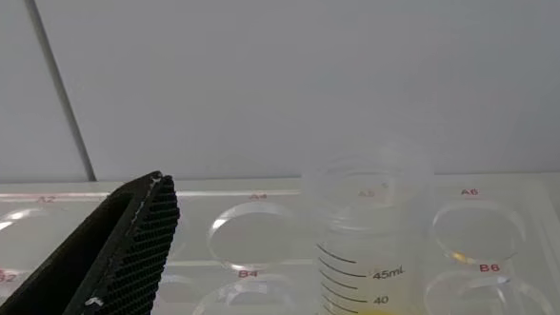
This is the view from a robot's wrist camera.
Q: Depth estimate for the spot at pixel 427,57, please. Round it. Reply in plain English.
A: About 12 inches.
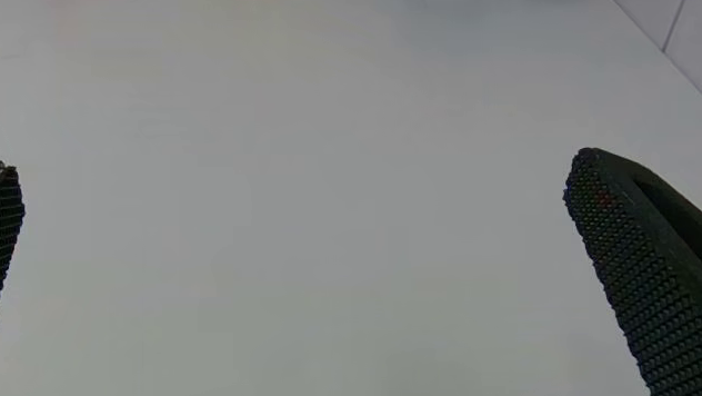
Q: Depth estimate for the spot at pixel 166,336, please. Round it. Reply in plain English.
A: About 10 inches.
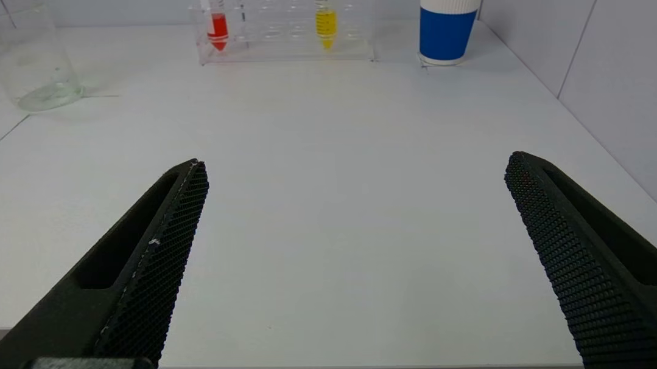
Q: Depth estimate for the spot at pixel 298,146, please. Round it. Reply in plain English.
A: About 15 inches.
